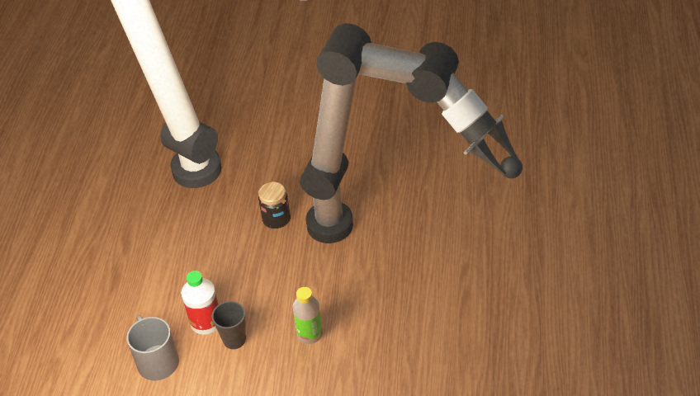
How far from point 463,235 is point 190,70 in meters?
0.897

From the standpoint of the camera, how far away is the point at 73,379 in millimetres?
2047

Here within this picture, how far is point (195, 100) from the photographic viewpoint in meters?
2.596

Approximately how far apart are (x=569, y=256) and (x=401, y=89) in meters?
0.653

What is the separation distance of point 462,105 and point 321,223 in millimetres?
483

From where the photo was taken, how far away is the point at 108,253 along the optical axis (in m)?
2.265

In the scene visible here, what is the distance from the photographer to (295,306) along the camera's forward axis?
6.584 ft

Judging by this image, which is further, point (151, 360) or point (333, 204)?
point (333, 204)

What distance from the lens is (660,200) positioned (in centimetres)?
228.2

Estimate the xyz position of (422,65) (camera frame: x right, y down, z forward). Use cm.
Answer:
(13.4, -24.5, 189.4)

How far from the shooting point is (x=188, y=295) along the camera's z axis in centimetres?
202.7

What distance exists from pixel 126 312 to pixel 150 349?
4.65 inches

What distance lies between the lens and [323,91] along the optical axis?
195.6 centimetres

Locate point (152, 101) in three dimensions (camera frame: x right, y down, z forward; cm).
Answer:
(-50.3, -24.7, 260.3)

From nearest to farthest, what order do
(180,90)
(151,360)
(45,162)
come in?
(151,360) < (180,90) < (45,162)

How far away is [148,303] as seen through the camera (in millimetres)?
2165

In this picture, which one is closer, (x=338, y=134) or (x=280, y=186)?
(x=338, y=134)
